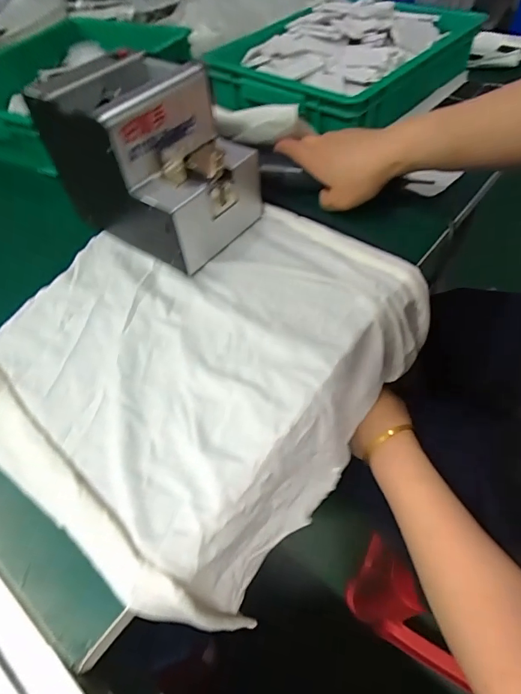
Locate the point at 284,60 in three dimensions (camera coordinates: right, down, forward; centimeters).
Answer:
(3.2, -38.3, 55.2)

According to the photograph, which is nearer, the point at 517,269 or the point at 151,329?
the point at 151,329

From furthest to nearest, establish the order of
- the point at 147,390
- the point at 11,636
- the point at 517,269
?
the point at 517,269
the point at 147,390
the point at 11,636

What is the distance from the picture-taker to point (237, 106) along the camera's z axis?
57.3 centimetres

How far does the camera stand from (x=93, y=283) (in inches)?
16.74

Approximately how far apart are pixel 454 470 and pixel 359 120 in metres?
0.40

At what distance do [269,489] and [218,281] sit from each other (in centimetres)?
20.9

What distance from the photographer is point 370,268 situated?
1.328 ft

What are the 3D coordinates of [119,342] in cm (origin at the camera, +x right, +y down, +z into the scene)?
(-12.9, -0.4, 37.6)

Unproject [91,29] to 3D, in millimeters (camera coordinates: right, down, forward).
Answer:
(-283, -533, 691)

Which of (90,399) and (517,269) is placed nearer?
(90,399)

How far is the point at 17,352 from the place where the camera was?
1.234 ft

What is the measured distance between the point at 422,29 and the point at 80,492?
71.0 cm

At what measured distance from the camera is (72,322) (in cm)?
39.6

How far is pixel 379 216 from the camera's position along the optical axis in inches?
18.41

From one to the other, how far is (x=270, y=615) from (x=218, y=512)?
0.55 metres

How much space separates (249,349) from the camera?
36.2 cm

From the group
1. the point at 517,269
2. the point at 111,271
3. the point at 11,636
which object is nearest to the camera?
the point at 11,636

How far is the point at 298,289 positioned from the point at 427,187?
208mm

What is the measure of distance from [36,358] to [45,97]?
0.23 metres

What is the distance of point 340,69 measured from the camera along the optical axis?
20.90 inches

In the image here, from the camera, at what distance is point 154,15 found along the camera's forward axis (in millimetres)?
836

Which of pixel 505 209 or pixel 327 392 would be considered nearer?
pixel 327 392
